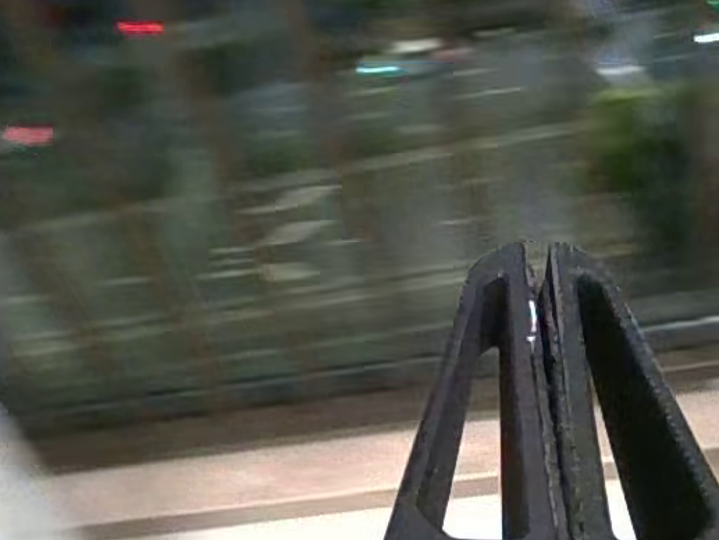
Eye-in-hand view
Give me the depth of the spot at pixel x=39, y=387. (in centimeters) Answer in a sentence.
Looking through the camera, the spot at pixel x=39, y=387 is about 137cm away.
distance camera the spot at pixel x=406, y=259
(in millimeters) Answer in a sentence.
Relative to the camera, the spot at pixel x=406, y=259 sits at a depth of 1134mm.
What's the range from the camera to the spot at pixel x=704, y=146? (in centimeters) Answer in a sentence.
The distance from the camera to the spot at pixel x=704, y=146 is 98cm.
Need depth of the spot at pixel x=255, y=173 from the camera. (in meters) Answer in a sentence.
The spot at pixel x=255, y=173 is at a depth of 1.07m.
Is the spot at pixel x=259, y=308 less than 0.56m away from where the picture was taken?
No.
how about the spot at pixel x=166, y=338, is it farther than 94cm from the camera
Yes.
